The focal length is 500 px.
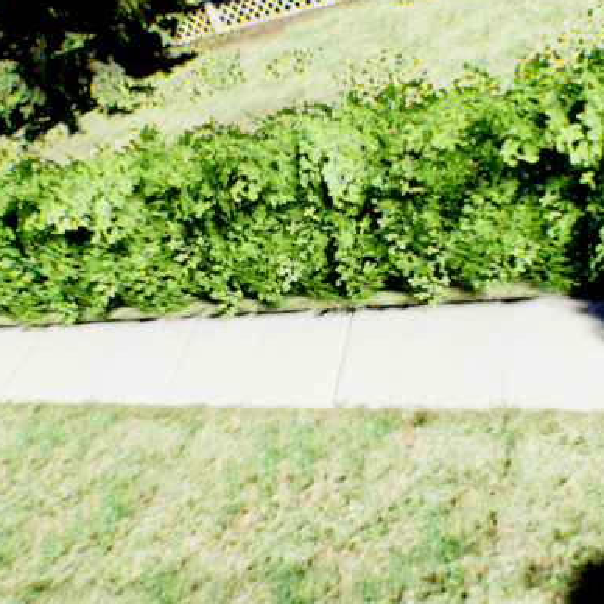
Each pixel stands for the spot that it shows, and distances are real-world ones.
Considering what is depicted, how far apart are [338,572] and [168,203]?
11.5ft

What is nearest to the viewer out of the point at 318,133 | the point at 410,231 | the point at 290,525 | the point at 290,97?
the point at 290,525

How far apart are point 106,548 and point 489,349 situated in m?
3.49

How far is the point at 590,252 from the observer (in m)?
4.46

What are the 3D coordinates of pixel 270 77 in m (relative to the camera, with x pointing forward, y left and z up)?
(10.91, 0.68, 4.88)

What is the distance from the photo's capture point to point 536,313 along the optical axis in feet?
14.1

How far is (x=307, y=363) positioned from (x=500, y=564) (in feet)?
7.46

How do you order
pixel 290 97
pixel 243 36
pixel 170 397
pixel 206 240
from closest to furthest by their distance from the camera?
1. pixel 170 397
2. pixel 206 240
3. pixel 290 97
4. pixel 243 36

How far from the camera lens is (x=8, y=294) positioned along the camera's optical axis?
618cm

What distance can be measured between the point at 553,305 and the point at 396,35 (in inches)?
328

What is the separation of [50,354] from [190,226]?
8.34ft

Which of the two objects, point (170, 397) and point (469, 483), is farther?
point (170, 397)

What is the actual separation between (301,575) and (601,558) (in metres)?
1.87

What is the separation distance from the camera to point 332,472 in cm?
381

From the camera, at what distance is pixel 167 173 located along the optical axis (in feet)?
14.7

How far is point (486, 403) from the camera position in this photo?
3830 millimetres

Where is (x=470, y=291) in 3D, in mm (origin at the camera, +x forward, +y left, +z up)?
(4680, -1606, 93)

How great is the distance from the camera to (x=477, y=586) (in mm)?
2993

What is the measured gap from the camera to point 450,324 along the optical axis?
4.49 meters

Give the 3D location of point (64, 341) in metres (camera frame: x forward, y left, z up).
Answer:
(6.08, 2.85, -0.48)

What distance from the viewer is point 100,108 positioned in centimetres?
1300

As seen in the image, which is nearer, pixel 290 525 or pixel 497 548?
pixel 497 548

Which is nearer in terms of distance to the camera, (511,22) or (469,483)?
(469,483)
